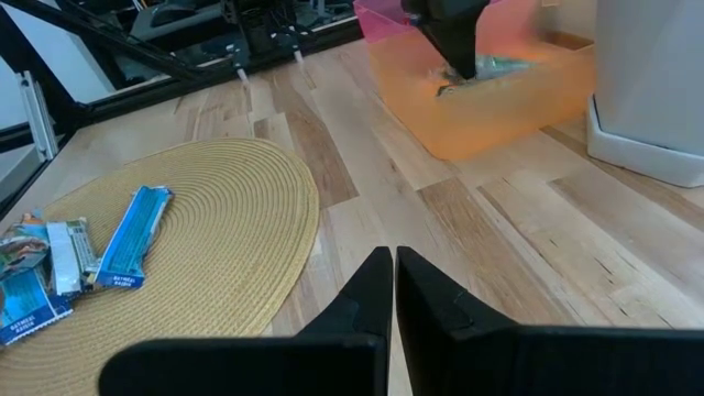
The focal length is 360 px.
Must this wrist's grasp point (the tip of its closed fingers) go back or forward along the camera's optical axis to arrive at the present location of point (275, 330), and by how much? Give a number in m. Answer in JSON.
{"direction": "forward", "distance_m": 0.114}

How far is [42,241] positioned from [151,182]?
0.132 m

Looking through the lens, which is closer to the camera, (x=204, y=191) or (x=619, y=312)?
(x=619, y=312)

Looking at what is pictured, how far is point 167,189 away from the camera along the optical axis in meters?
0.366

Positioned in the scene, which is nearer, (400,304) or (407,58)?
(400,304)

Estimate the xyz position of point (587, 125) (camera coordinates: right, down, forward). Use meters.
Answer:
(0.175, -0.060, 0.286)

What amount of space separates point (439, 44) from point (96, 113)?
0.613m

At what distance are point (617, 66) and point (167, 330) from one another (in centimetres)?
35.0

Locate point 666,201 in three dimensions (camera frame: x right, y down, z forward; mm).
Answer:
(196, 0, 236)

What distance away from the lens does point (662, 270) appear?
199 millimetres

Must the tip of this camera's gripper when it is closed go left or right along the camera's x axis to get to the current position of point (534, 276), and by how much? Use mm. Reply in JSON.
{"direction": "right", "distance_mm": 88}

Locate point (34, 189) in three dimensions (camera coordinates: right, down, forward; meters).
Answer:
(-0.432, -0.016, 0.468)

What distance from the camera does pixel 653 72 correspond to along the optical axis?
0.728 ft

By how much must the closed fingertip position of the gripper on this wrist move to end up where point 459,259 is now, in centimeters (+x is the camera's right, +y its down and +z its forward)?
(4.9, 1.8, 12.6)

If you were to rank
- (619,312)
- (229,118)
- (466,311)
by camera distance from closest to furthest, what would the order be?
(466,311), (619,312), (229,118)

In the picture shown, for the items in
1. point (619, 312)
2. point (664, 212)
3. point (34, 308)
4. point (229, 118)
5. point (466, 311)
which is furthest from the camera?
point (229, 118)

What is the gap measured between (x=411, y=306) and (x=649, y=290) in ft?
0.597

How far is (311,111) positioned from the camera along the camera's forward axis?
46.5 cm

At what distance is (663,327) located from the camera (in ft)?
0.580

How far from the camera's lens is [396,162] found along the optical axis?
336mm

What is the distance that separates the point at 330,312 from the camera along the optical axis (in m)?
0.067

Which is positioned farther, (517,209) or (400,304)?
(517,209)

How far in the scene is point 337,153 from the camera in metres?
0.372

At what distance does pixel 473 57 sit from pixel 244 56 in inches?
18.18

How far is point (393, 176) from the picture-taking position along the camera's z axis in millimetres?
320

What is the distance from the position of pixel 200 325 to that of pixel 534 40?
19.52 inches

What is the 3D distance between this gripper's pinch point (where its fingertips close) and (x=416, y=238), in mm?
151
